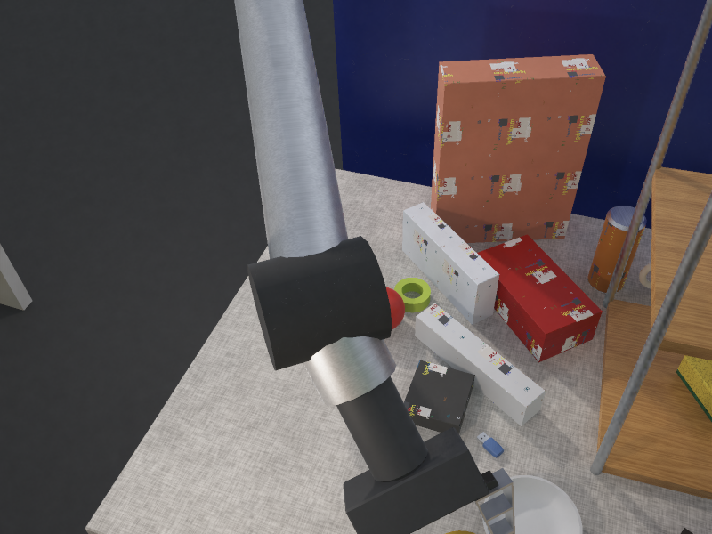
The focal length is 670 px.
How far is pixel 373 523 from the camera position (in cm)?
49.2

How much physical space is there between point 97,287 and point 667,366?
1.868 m

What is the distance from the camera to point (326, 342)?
471mm

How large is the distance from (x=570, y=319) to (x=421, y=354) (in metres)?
0.207

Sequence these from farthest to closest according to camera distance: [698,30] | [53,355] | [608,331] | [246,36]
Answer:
[53,355]
[608,331]
[698,30]
[246,36]

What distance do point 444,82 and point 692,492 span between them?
1.930 feet

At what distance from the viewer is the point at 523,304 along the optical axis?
912mm

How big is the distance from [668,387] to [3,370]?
6.129ft

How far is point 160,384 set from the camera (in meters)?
1.954

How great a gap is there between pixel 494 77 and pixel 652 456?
51.7cm

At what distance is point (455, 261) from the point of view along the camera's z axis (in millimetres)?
942

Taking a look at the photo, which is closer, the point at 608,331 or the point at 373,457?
the point at 373,457

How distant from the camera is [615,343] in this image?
919mm

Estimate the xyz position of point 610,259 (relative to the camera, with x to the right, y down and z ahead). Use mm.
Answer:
(365, -11, 954)

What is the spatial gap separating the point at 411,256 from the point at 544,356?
265 millimetres

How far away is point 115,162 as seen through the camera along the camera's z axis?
2744 mm

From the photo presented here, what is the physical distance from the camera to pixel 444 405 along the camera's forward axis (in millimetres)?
844

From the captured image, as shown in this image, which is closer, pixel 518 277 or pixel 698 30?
pixel 698 30

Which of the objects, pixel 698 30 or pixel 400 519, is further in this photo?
pixel 698 30

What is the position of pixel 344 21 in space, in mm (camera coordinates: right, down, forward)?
(-20, -438, 1191)

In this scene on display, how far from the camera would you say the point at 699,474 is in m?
0.780

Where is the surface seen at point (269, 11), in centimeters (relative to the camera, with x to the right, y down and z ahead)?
(-7.5, -22.0, 57.2)

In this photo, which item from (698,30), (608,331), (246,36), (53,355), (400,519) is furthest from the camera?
(53,355)
